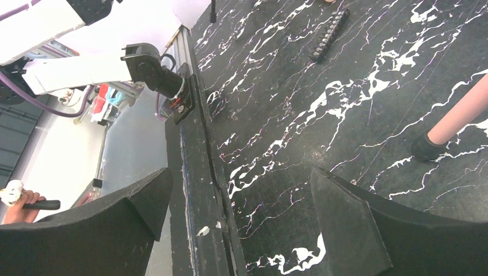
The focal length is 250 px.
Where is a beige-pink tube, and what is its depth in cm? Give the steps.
Location: (468, 108)
Opposite edges: (456, 104), (471, 119)
Size in the image = √((471 - 456)² + (119 - 104)²) = 21 px
Actual size ≈ 1.3 cm
Depth = focal length · actual size / size in the image = 250 · 1.3 / 21 = 15.5 cm
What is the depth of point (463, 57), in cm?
22.0
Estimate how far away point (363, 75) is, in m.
0.28
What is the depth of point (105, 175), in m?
0.84
